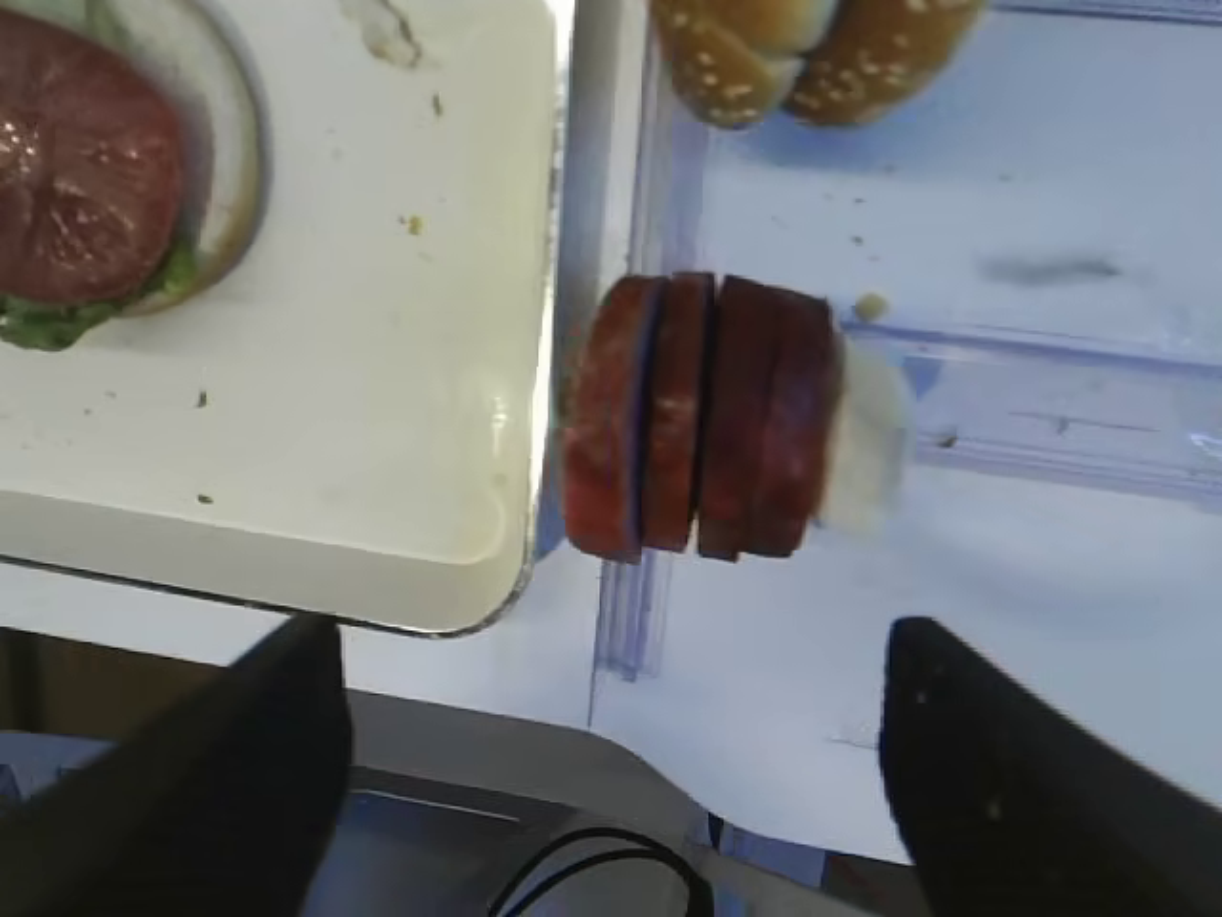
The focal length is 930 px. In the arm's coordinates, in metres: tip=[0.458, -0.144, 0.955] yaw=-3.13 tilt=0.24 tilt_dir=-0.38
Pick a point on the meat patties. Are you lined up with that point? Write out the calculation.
Meat patties: pixel (674, 419)
Where the gripper would land: (690, 494)
Offset right in the picture ≈ -0.004 m
Offset up in the picture ≈ 0.015 m
Picture right, in the arm's axes = (cos(yaw), sin(yaw)) = (cos(-3.13), sin(-3.13)) = (-1.000, -0.012)
Picture up, in the arm's axes = (-sin(yaw), cos(yaw)) = (0.012, -1.000)
Move = offset right · picture right + offset up · picture up = -0.004 · (-1.000, -0.012) + 0.015 · (0.012, -1.000) = (0.004, -0.015) m
New position = tip + move = (0.458, -0.144) + (0.004, -0.015) = (0.462, -0.159) m
Length of the move = √(0.004² + (-0.015)²) = 0.016 m
Lined up (within 0.02 m)? 0.016 < 0.02, so yes
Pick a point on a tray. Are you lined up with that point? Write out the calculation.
Tray: pixel (346, 554)
Where the gripper would land: (690, 494)
Offset right in the picture ≈ -0.107 m
Offset up in the picture ≈ -0.048 m
Picture right, in the arm's axes = (cos(yaw), sin(yaw)) = (cos(-3.13), sin(-3.13)) = (-1.000, -0.012)
Picture up, in the arm's axes = (-sin(yaw), cos(yaw)) = (0.012, -1.000)
Move = offset right · picture right + offset up · picture up = -0.107 · (-1.000, -0.012) + (-0.048) · (0.012, -1.000) = (0.106, 0.049) m
New position = tip + move = (0.458, -0.144) + (0.106, 0.049) = (0.564, -0.095) m
Length of the move = √(0.106² + 0.049²) = 0.117 m
Lined up (within 0.02 m)? 0.117 ≥ 0.02, so no
